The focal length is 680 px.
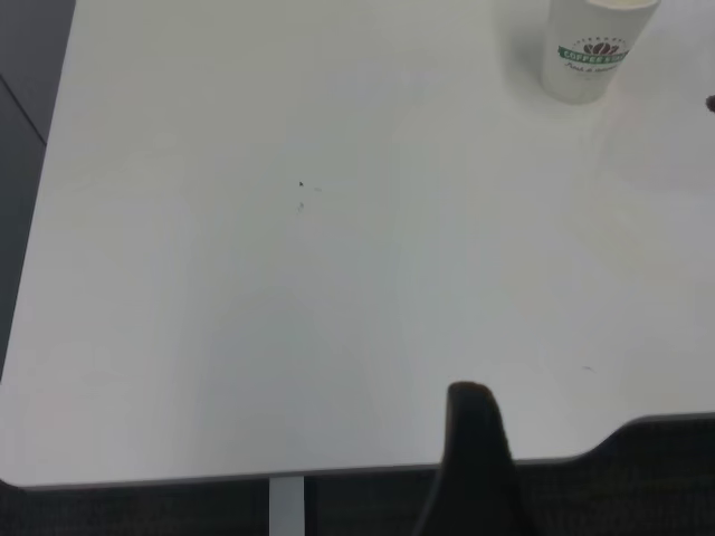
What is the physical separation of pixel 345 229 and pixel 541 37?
10.46 inches

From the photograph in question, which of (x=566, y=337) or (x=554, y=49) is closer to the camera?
(x=566, y=337)

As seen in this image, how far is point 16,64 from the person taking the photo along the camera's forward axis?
808mm

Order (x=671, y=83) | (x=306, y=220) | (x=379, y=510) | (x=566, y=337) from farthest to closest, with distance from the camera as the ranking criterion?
(x=379, y=510)
(x=671, y=83)
(x=306, y=220)
(x=566, y=337)

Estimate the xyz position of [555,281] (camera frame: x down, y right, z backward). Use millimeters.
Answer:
(4, 144, -520)

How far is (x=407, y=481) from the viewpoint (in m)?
1.207

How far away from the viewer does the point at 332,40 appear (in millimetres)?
633

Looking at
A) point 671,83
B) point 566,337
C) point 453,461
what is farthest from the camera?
point 671,83

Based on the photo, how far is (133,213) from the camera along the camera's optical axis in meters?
0.556

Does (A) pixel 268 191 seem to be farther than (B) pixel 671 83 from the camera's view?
No

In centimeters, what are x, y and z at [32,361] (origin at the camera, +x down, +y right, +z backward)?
(6.2, -24.1, -50.3)

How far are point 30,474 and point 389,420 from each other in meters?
0.245

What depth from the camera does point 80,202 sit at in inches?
22.11

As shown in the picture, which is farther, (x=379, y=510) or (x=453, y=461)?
(x=379, y=510)

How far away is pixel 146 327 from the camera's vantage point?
0.512 m

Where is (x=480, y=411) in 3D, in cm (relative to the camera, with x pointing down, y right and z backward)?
(2.2, 1.9, -11.2)

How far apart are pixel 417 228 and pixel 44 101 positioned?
22.73 inches

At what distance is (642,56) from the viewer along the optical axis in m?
0.615

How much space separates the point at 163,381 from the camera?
0.493 meters

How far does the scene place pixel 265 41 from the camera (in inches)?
24.99

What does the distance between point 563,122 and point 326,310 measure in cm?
26.3

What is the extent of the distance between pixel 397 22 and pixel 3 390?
0.453 meters

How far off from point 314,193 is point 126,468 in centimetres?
25.0
